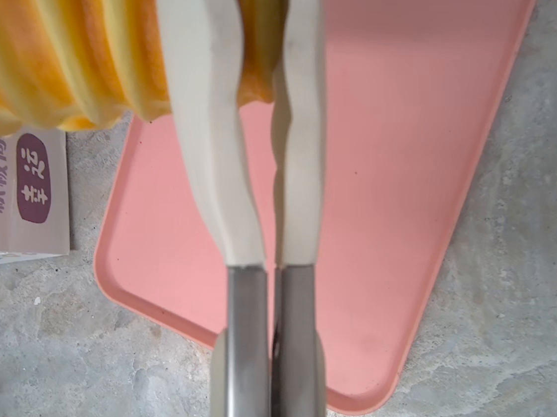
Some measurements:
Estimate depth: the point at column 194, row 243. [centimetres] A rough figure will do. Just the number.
28

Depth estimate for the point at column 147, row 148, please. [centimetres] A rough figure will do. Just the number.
30

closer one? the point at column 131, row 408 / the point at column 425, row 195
point at column 425, row 195

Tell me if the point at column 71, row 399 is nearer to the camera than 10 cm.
No

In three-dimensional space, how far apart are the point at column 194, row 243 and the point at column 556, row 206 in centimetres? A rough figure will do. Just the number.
26

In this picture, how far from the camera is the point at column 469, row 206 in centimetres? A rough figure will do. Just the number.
24

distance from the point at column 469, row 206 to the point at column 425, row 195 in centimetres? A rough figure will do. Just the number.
3

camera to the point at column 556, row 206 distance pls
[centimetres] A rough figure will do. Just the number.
23

